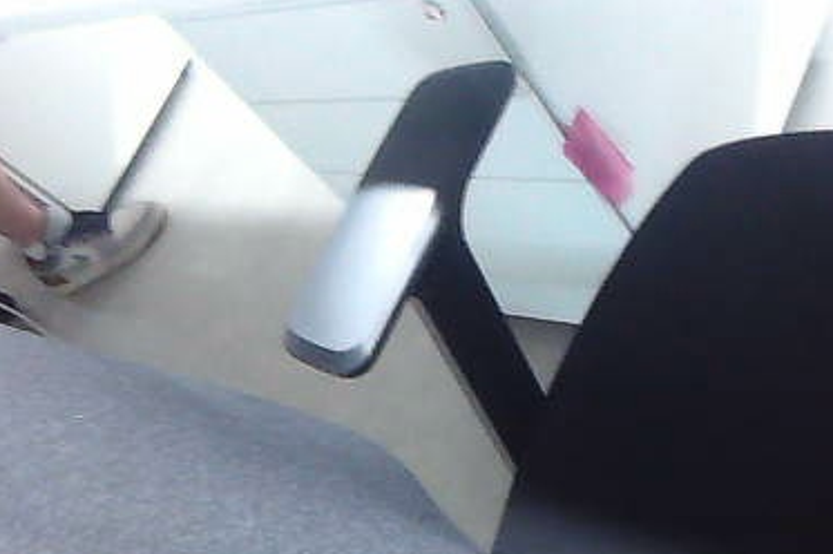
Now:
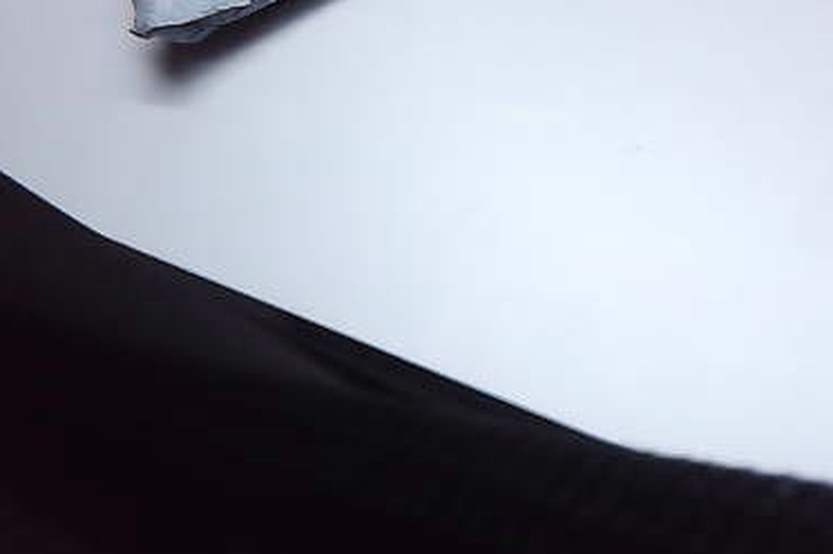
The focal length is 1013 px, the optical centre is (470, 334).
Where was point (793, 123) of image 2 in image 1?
out of view
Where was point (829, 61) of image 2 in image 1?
out of view
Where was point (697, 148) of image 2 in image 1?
out of view
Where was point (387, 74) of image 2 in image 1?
out of view
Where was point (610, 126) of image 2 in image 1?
out of view
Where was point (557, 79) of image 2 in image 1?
out of view
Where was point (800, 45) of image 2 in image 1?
out of view
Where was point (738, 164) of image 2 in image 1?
out of view
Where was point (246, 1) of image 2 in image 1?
out of view
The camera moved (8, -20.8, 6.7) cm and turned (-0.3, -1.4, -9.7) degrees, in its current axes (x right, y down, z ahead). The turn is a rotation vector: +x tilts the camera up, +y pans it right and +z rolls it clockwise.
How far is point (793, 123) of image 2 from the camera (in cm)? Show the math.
Same point in image 1: out of view, so can't triangulate
Depth by eye: about 42.7 cm
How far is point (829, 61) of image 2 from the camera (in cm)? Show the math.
Same point in image 1: out of view, so can't triangulate
Depth by eye: about 44.0 cm
